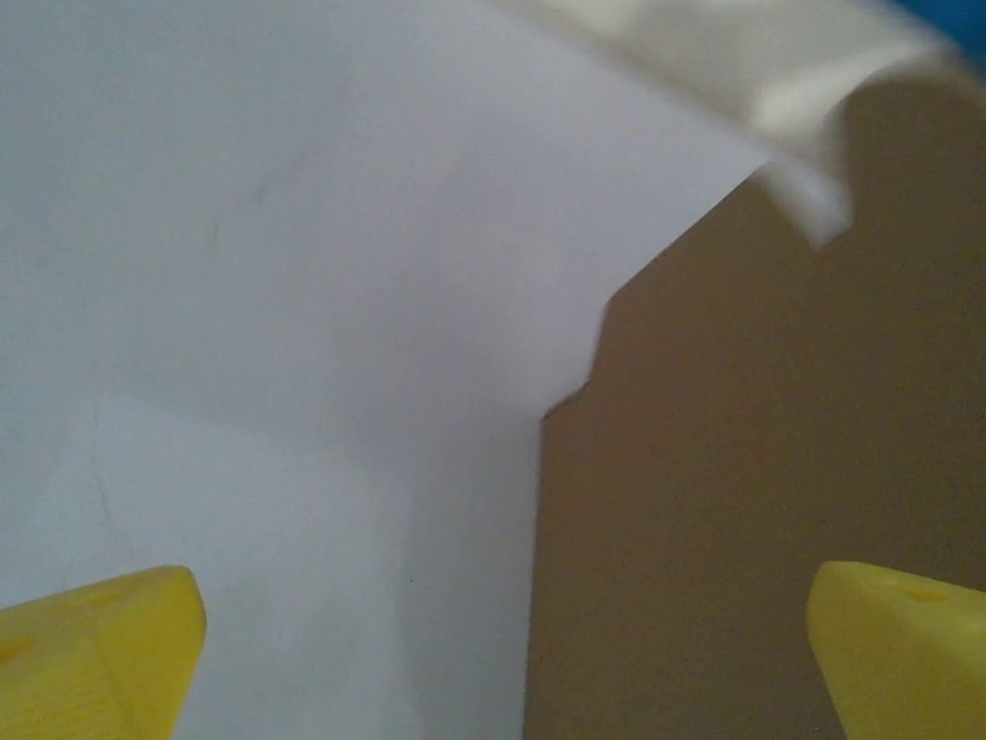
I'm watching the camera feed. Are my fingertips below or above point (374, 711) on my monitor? above
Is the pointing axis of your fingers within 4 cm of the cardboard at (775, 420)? nope
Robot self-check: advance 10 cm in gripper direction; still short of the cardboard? nope
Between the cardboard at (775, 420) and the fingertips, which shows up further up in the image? the cardboard at (775, 420)
